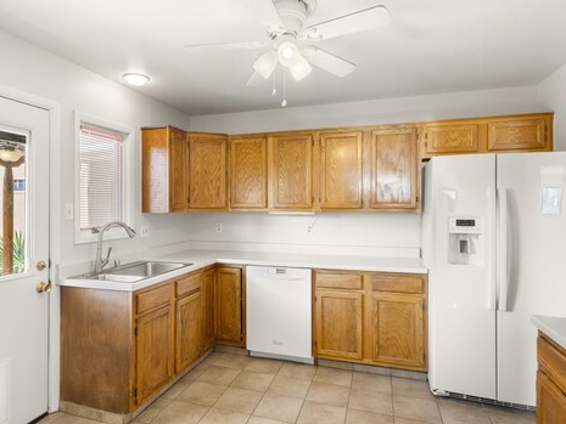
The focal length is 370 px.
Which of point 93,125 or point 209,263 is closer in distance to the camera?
point 93,125

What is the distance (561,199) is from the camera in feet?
8.44

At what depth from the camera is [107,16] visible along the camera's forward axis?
1964 millimetres

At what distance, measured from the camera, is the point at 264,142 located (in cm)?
368

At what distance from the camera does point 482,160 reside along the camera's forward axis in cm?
269

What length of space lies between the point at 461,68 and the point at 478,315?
73.2 inches

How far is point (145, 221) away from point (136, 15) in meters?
1.95

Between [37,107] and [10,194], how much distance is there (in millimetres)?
601

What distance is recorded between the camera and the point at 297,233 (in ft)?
13.0

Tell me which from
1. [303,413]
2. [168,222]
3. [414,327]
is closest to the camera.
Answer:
[303,413]

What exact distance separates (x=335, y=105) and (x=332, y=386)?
267cm

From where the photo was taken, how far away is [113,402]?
7.72ft

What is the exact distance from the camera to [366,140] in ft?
11.2

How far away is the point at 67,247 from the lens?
8.31ft

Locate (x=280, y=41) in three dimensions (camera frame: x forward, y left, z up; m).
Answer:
(1.86, 0.02, 0.86)

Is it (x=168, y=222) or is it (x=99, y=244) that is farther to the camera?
(x=168, y=222)

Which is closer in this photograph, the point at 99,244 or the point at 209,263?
the point at 99,244

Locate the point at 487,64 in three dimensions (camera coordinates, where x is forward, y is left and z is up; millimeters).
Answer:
(2873, -1536, 1115)

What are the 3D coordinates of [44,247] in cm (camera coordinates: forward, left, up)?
(236, 160, -24)

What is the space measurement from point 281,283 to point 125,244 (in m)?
1.42

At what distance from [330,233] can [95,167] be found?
231cm

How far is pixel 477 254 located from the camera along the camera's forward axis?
8.88 ft

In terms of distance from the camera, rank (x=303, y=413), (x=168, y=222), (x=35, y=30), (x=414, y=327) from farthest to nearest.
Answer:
1. (x=168, y=222)
2. (x=414, y=327)
3. (x=303, y=413)
4. (x=35, y=30)
